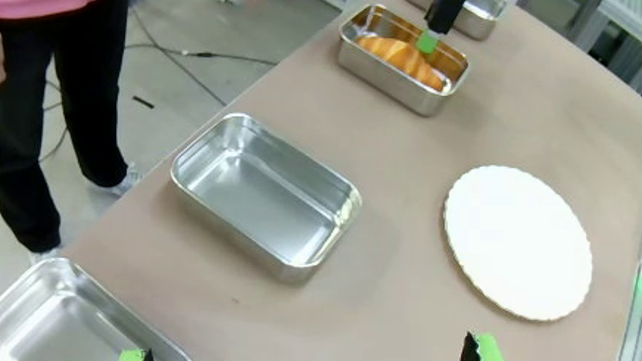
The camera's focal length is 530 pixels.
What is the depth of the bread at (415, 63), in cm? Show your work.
Real span ≈ 12.6 cm
Edge pixels: (370, 36), (443, 80)
Span in pixels = √((443 - 370)² + (80 - 36)²) = 85 px
Depth = focal length × real span / span in pixels = 530 × 12.6 / 85 = 78.6 cm
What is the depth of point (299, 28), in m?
2.180
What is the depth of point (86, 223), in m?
1.544
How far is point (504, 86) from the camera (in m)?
0.808
